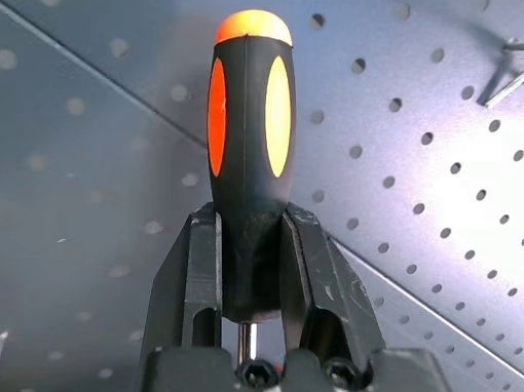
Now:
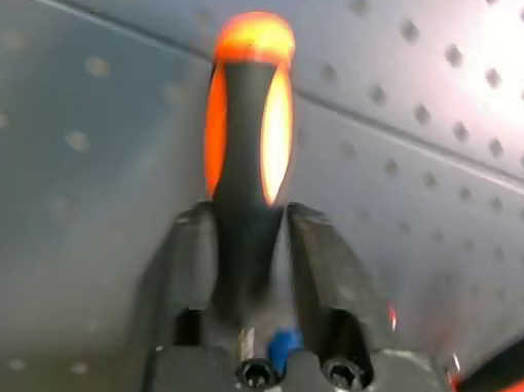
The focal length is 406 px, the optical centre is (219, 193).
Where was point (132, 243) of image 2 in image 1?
hidden
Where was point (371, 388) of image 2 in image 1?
on the gripper
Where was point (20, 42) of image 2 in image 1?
[139, 149]
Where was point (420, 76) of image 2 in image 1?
[415, 238]
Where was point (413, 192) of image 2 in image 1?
[387, 322]
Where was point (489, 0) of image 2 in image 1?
[476, 197]
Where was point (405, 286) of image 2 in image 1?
out of view
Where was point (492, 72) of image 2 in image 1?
[467, 247]
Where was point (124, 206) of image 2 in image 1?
hidden
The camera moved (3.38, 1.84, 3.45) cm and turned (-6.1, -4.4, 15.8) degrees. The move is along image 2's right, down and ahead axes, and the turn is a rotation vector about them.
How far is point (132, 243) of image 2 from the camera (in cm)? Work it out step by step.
Same point in image 1: hidden, so can't triangulate
Estimated depth ≈ 15.3 cm
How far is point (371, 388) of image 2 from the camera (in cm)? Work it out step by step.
Same point in image 1: it moves with the camera, so can't triangulate
Estimated depth ≈ 6.0 cm
